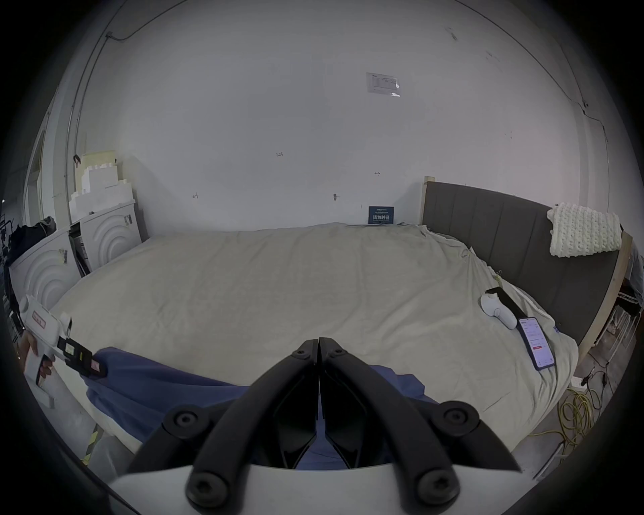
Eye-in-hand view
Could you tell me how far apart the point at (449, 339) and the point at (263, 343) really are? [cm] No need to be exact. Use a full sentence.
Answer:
The vector from the point at (449, 339) to the point at (263, 343) has a length of 40 centimeters.
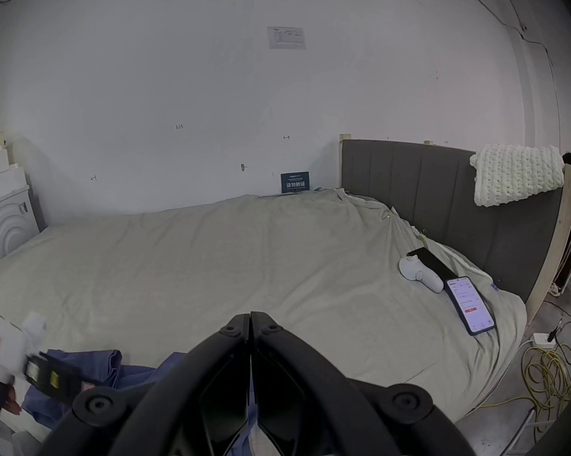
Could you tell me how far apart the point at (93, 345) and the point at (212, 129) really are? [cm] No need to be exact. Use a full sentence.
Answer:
The vector from the point at (93, 345) to the point at (212, 129) has a length of 113 centimeters.
